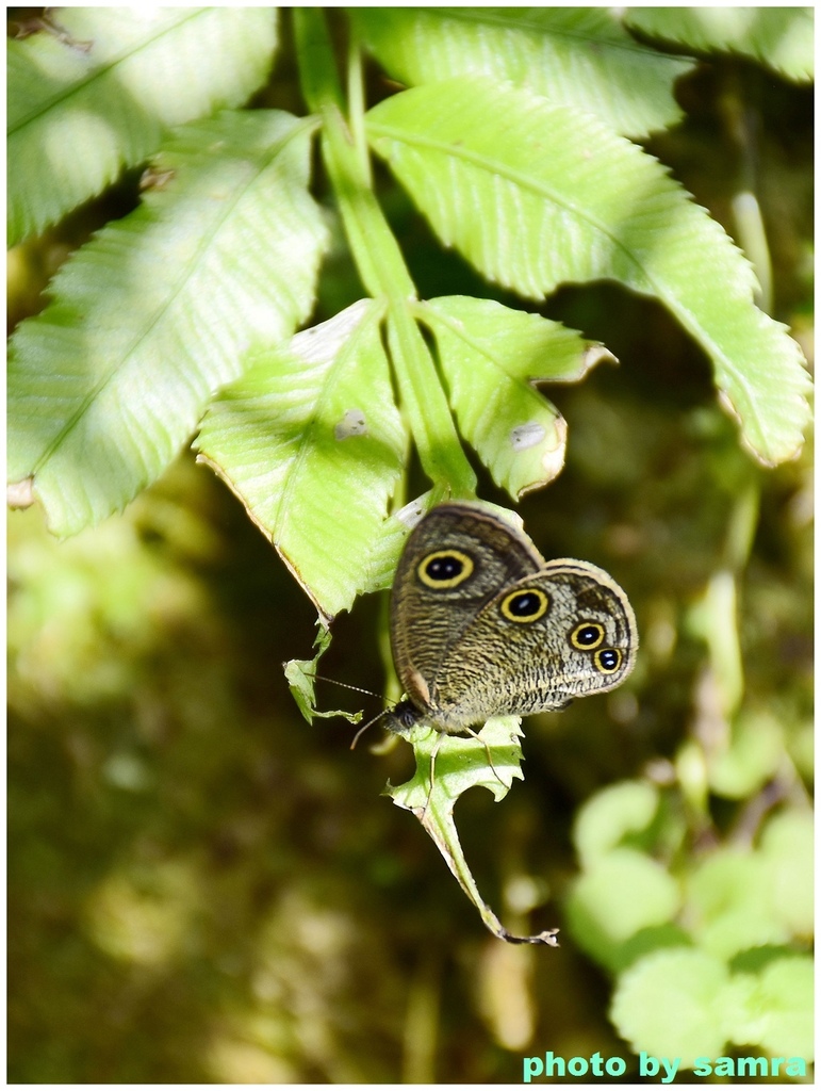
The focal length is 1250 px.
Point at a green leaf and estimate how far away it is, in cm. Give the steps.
Location: (590, 230)
Edge pixels: (394, 96), (809, 388)
Size in pixels = sqrt((809 - 394)^2 + (388 - 96)^2) = 507 px
True size ≈ 5.1 cm
Distance = focal length * true size / size in pixels = 1250 * 5.1 / 507 = 12.6 cm
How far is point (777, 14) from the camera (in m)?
0.140
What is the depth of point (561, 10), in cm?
13.9
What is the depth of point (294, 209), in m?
0.127
